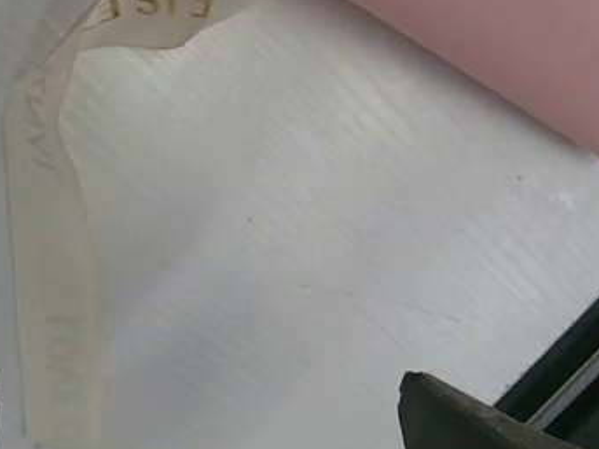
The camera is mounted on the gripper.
Give me the depth of the point at [191, 338]. I need it in centimeters. Number only. 22.3
I need to know which of the point at [142, 248] and the point at [573, 159] is farther from the camera. point at [573, 159]
Estimate how far from the lens the point at [524, 2] is. I need it in centimeters. Number only. 18.4
Please tell me the depth of the point at [275, 91] as seen from the camera. I need it in centimeters. Number only. 21.2
How much distance separates the camera from the point at [537, 140] (centimeters)? Number only. 24.6
Estimate the true distance between the point at [524, 2] and the point at [142, 248]. I need it in centimeters. Number only. 12.3
distance camera the point at [276, 240]
I need it in centimeters. Number only. 22.5
How far is the point at [537, 140] away from the point at [191, 338] (centimeters)? Number only. 13.3
